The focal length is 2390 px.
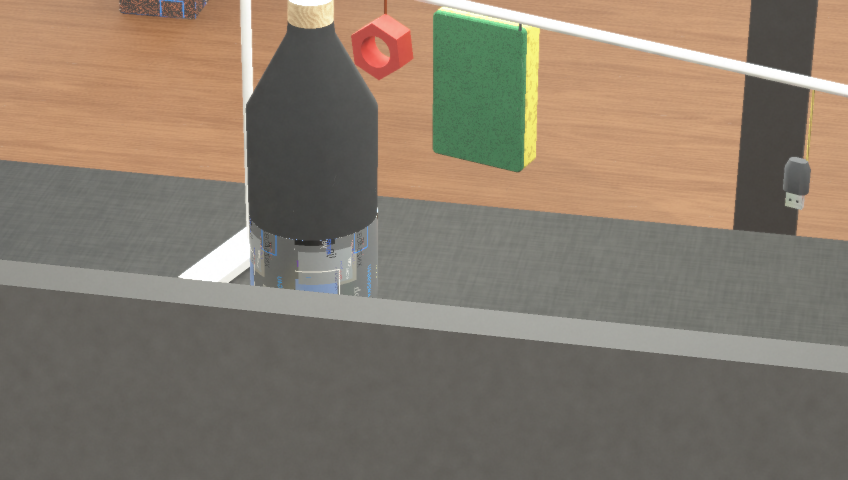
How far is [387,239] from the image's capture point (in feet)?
6.299

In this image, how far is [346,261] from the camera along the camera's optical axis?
1.603 metres

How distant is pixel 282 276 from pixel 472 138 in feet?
0.708

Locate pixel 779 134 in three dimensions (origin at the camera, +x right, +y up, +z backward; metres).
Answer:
(0.444, 0.132, -2.984)

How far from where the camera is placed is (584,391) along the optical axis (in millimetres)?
933

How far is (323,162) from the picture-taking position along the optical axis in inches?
61.48

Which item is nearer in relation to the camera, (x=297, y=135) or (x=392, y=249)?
(x=297, y=135)

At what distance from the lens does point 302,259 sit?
159.5cm

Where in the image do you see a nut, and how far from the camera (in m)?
[370,52], 1.750 m

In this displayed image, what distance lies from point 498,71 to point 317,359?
2.577ft

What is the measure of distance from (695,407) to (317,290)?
0.702 meters

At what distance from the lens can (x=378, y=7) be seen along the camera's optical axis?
13.599ft

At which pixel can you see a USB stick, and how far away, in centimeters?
(796, 182), 161.8 centimeters

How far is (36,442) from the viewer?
995 mm

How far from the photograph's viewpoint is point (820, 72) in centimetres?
391.8

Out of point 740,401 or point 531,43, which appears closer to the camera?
point 740,401

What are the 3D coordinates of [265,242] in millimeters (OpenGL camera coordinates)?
(-106, -2, -1602)

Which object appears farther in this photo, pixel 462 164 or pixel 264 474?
pixel 462 164

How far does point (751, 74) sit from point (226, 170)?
203.8 centimetres
